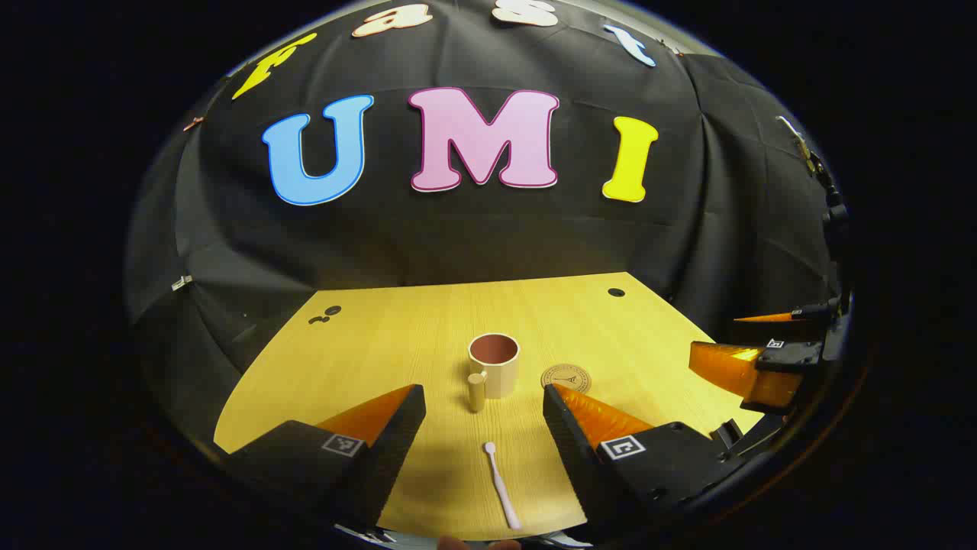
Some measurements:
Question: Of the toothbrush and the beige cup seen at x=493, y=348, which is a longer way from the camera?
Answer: beige cup

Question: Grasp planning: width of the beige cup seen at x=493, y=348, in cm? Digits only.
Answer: 6.7

